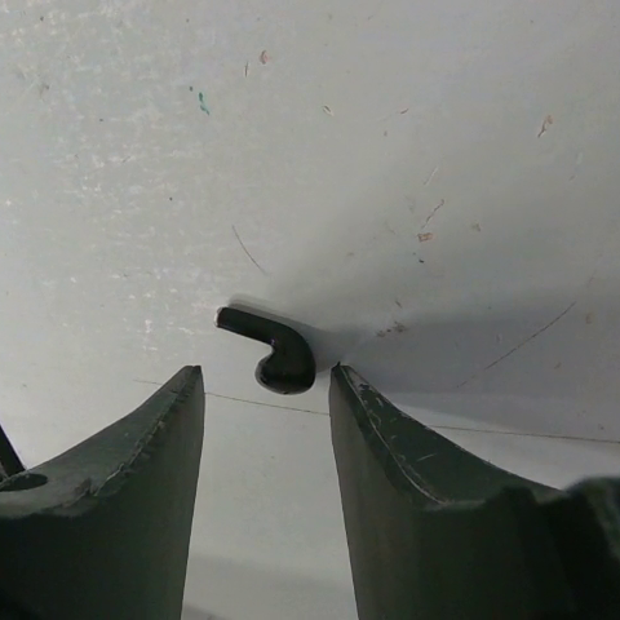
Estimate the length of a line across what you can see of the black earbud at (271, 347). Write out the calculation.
Real span ≈ 2.7 cm
Edges: (245, 311), (303, 390)
Span in the image = √((303 - 245)² + (390 - 311)²) = 98 px
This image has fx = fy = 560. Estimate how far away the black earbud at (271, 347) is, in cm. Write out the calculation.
Depth = focal length · real span / span in the image = 560 · 2.7 / 98 = 15.4 cm
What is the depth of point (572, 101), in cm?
9.5
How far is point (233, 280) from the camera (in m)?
0.148
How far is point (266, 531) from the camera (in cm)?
20.6
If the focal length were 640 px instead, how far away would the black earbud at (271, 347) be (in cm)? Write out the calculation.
Depth = focal length · real span / span in the image = 640 · 2.7 / 98 = 17.6 cm
